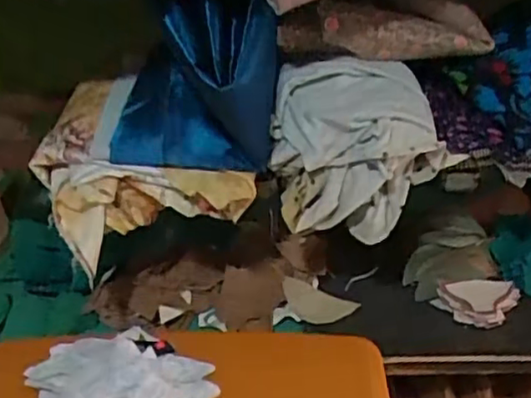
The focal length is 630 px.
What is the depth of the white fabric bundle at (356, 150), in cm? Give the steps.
Edge pixels: (271, 155), (467, 156)
Physical size ~ 23.0 cm
Size in pixels = sqrt((467 - 271)**2 + (156 - 155)**2) = 196 px
Depth = focal length * physical size / size in pixels = 630 * 23.0 / 196 = 73.9 cm
